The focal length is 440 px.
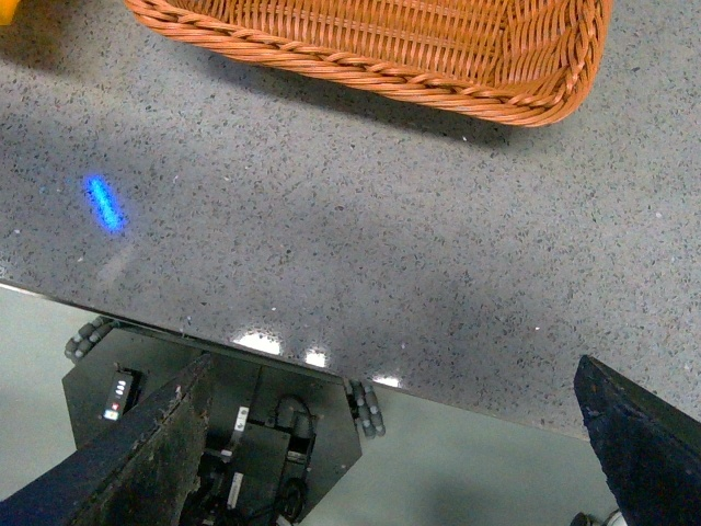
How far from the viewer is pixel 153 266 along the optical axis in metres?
0.262

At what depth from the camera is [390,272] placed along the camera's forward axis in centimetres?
26.8

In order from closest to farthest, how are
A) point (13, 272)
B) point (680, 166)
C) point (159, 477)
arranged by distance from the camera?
point (159, 477)
point (13, 272)
point (680, 166)

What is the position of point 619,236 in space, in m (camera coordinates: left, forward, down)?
(-0.172, 0.278, -0.021)

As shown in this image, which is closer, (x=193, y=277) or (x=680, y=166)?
(x=193, y=277)

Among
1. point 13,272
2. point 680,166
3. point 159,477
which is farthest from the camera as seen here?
point 680,166

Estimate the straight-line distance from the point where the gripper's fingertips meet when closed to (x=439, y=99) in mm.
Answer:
155

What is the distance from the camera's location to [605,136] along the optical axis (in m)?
0.286

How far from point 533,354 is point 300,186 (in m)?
0.177

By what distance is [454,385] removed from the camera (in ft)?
0.860

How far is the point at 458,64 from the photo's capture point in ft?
0.896

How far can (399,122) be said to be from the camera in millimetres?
280

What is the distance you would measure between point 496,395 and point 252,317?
154mm

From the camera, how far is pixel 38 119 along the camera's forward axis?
0.270 m

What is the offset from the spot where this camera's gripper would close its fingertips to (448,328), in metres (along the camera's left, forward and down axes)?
(-0.052, 0.165, 0.014)

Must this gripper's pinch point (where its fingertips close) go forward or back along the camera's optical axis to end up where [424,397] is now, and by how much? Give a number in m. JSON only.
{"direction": "forward", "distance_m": 0.161}

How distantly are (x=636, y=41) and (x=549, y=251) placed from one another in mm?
163

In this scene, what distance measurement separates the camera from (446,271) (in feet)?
0.885

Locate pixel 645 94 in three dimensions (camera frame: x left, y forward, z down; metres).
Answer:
(-0.199, 0.291, -0.117)

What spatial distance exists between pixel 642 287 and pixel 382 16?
238 millimetres

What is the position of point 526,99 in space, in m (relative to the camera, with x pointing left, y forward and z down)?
(-0.086, 0.212, -0.083)

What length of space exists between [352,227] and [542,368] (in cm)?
14.5

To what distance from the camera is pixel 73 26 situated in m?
0.279

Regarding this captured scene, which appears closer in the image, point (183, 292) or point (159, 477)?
point (159, 477)

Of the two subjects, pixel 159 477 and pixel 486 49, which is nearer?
pixel 159 477

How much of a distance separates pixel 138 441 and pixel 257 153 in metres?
0.228

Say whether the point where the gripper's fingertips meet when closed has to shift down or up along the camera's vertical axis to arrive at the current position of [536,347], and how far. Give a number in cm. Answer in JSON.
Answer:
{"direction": "down", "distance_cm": 2.6}
